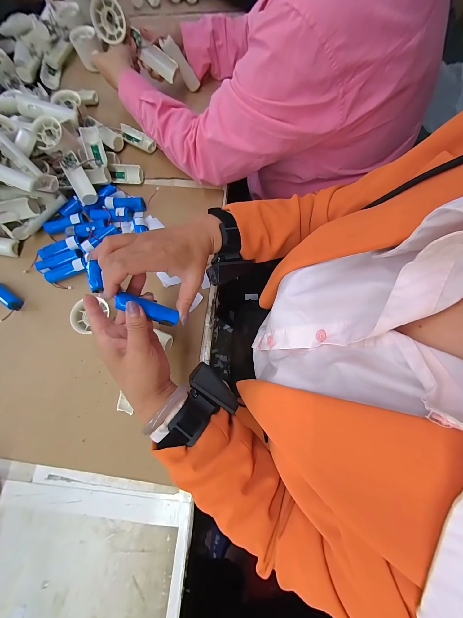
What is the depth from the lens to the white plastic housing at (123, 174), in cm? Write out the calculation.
Opposite edges: (110, 173), (143, 175)
Physical span parallel to the image plane ~ 6.7 cm
Span in the image = sqrt((143 - 110)**2 + (175 - 173)**2) = 33 px
Focal length ~ 220 px
Distance = focal length * physical span / span in the image = 220 * 6.7 / 33 = 44.7 cm
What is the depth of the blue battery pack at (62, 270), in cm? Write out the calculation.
Opposite edges: (45, 279), (87, 261)
Physical span parallel to the image plane ~ 8.1 cm
Span in the image = sqrt((87 - 45)**2 + (279 - 261)**2) = 46 px
Distance = focal length * physical span / span in the image = 220 * 8.1 / 46 = 38.7 cm
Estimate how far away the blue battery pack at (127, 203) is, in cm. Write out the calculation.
Opposite edges: (103, 203), (145, 205)
Physical span parallel to the image plane ~ 8.1 cm
Span in the image = sqrt((145 - 103)**2 + (205 - 203)**2) = 42 px
Distance = focal length * physical span / span in the image = 220 * 8.1 / 42 = 42.4 cm
